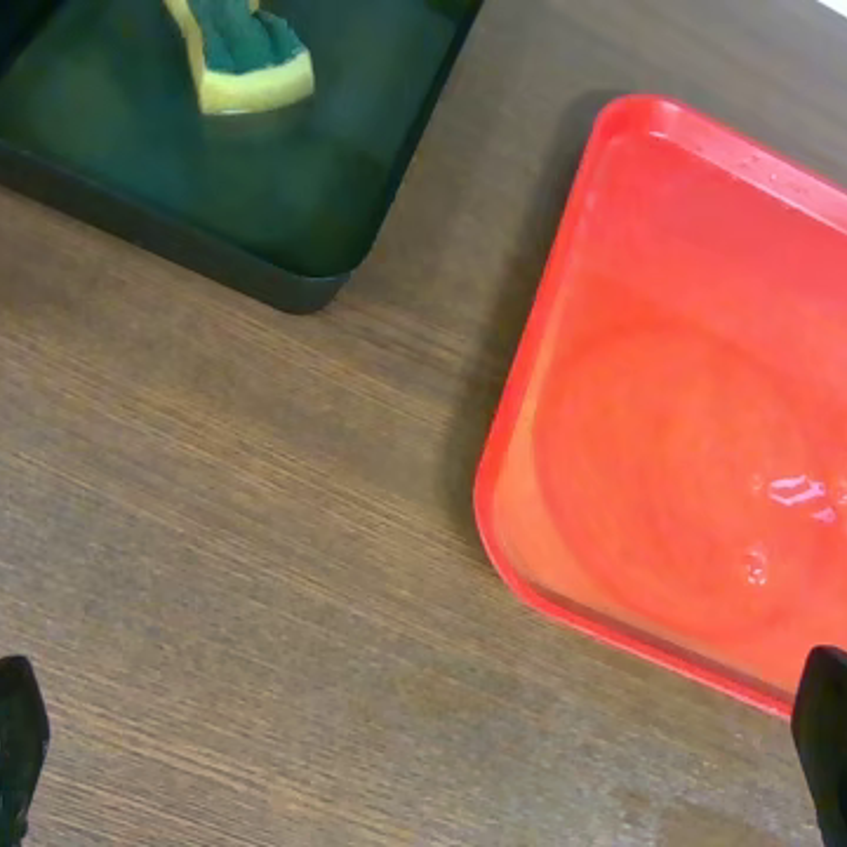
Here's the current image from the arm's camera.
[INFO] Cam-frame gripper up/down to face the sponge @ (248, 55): up
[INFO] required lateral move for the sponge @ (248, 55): left
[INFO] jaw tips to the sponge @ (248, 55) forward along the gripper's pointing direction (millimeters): 306
